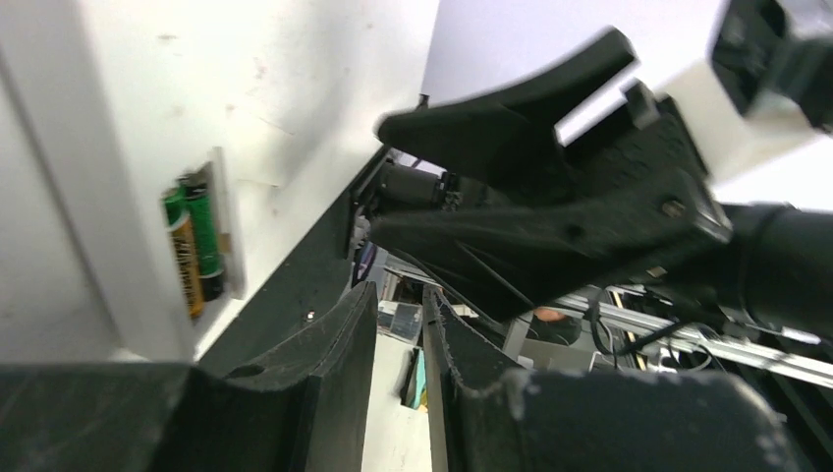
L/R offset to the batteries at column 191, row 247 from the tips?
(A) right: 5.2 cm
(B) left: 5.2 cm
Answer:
(B)
